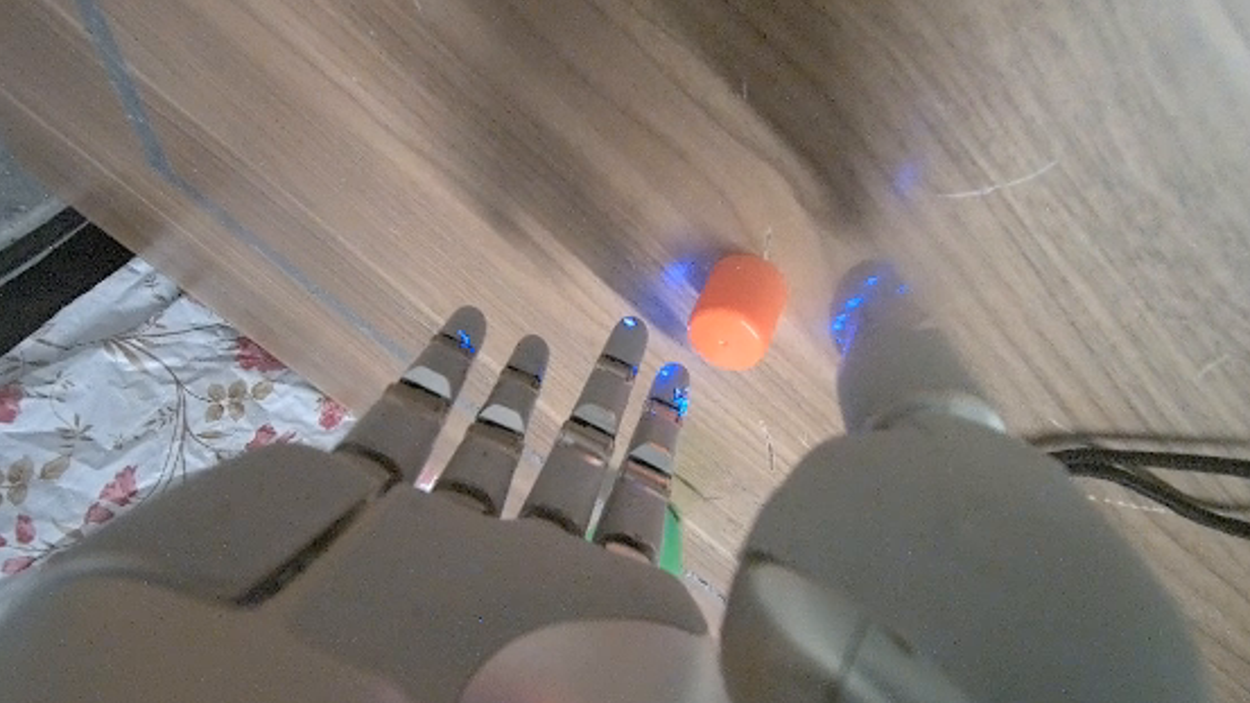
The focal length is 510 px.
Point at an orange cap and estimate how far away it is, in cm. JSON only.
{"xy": [733, 308], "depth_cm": 15.1}
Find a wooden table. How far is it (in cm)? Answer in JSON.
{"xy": [437, 136], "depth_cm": 19.0}
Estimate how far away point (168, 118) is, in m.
0.279
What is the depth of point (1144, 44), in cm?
9.0
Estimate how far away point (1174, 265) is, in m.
0.111
